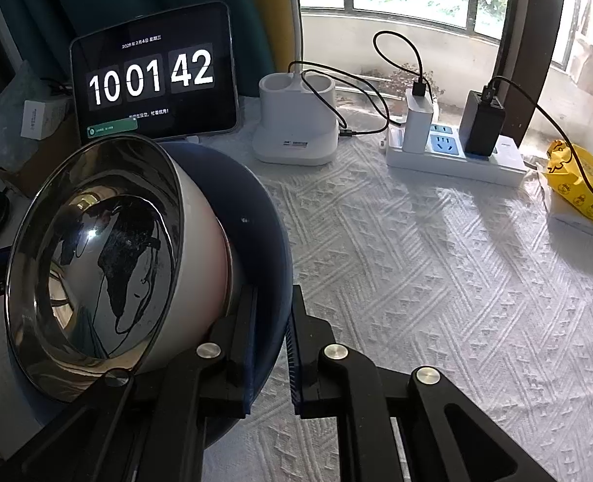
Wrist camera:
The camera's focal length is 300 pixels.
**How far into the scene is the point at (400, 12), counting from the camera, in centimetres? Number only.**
131.6

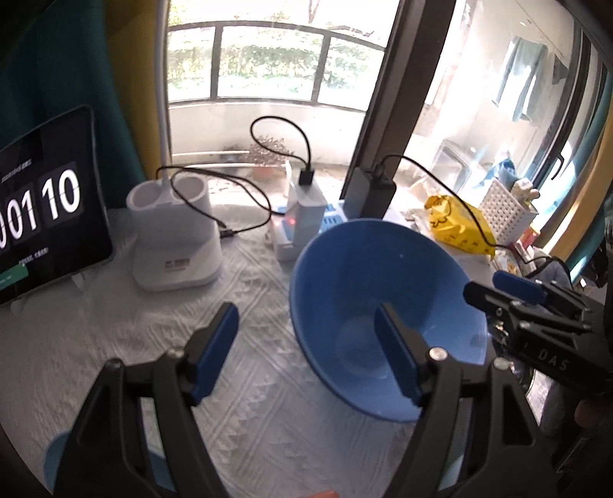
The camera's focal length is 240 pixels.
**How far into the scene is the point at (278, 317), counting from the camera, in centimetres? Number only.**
21.5

